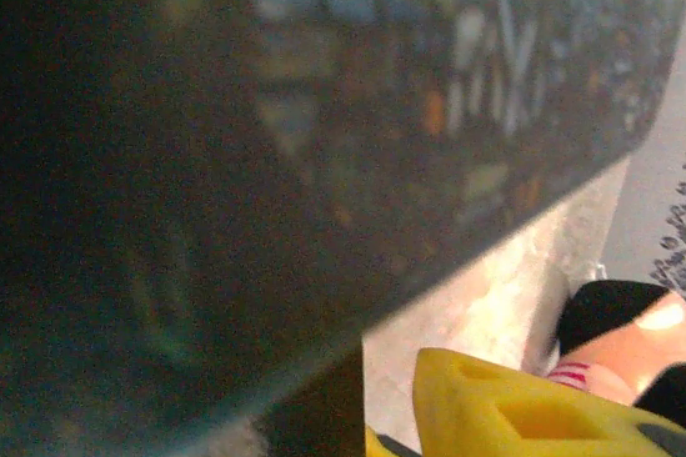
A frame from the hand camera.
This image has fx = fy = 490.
<question>What's the horizontal offset of the plush toy from the tool tip in this view (mm)?</question>
<answer>right: 248</answer>
<question>What is the remaining forward travel for the fingers to reach the plush toy (mm)?</question>
<answer>206</answer>
